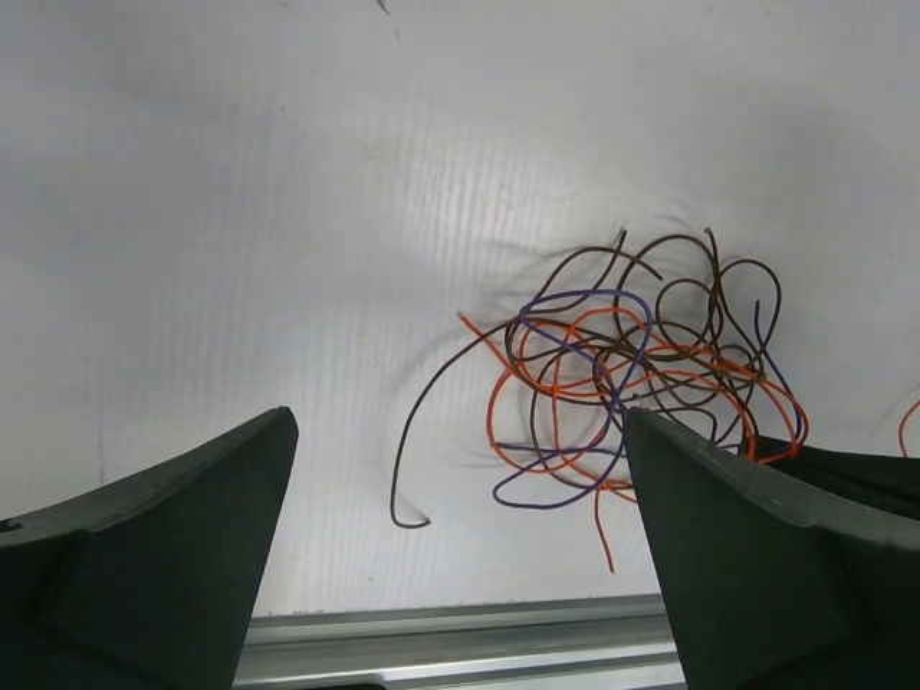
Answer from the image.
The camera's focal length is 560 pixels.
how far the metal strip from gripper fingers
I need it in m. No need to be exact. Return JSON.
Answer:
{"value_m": 0.22}
